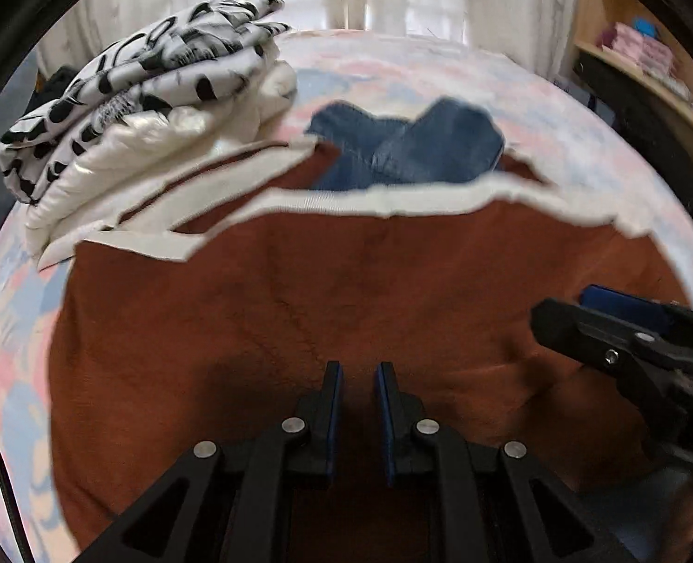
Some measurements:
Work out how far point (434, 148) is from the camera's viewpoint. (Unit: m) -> Close to 0.215 m.
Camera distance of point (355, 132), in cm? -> 21.8 cm from the camera.
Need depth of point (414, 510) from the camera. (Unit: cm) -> I'd say 8.4 cm.
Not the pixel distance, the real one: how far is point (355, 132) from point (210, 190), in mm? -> Straight line: 125 mm.
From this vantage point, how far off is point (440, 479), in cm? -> Depth: 5.2 cm.
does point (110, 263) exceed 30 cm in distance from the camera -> No.
